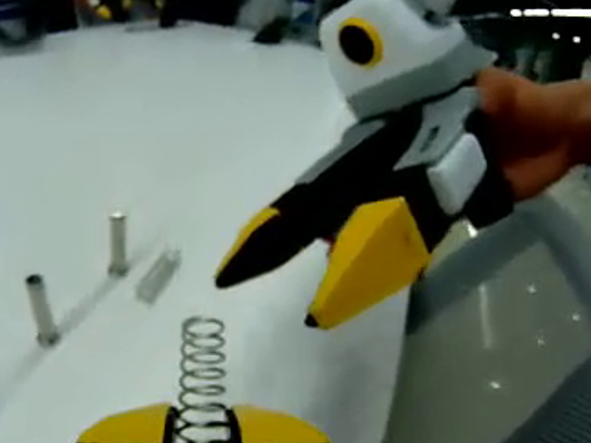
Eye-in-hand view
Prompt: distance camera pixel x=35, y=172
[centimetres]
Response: around 36.0 cm

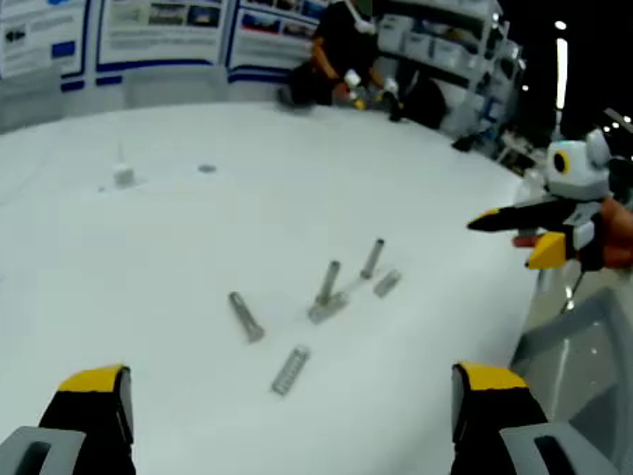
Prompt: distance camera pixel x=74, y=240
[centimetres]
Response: around 29.7 cm

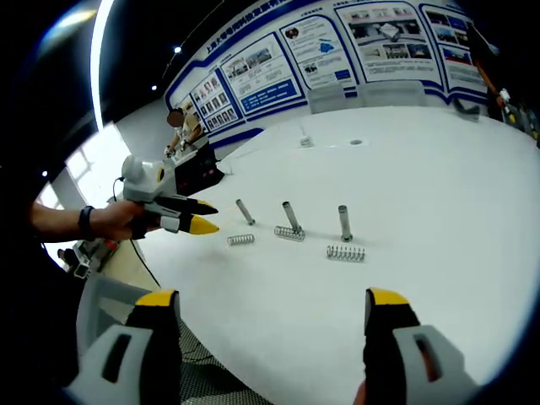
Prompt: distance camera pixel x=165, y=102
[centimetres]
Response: around 348.2 cm

